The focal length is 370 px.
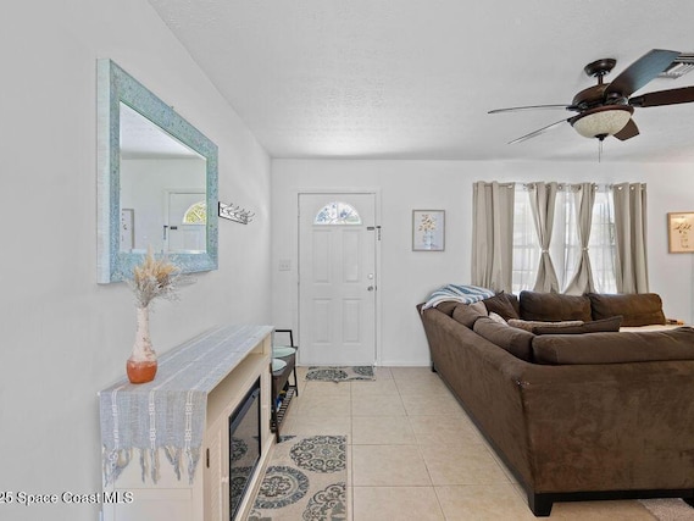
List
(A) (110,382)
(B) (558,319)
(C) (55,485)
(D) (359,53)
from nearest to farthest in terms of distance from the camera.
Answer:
(C) (55,485) < (A) (110,382) < (D) (359,53) < (B) (558,319)

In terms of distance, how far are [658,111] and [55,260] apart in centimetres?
405

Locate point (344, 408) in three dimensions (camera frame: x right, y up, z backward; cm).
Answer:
(-2, -130, -326)

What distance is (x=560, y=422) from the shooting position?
1.85 m

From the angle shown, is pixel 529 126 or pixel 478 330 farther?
pixel 529 126

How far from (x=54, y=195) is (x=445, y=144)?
3.47 m

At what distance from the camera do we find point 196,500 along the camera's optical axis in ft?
4.25

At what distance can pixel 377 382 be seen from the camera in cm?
392

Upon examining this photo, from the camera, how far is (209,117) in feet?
7.99

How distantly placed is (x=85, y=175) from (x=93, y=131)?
0.54 ft

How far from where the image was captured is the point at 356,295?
14.9 feet

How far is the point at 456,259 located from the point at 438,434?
2.28 meters

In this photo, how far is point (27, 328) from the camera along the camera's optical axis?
1.03m

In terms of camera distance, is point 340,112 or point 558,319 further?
point 558,319

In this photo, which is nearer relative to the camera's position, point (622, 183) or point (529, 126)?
point (529, 126)

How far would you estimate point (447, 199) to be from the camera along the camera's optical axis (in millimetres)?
4521

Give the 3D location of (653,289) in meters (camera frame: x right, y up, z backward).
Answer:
(3.82, -0.36, -4.53)

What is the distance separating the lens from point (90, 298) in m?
1.29

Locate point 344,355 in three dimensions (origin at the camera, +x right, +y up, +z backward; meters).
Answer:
(-0.02, -1.16, -4.53)

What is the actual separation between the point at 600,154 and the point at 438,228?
1.87 m

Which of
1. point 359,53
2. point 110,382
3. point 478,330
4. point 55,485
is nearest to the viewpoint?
point 55,485

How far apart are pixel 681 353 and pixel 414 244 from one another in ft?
9.37

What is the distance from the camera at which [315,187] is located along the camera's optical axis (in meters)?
4.50
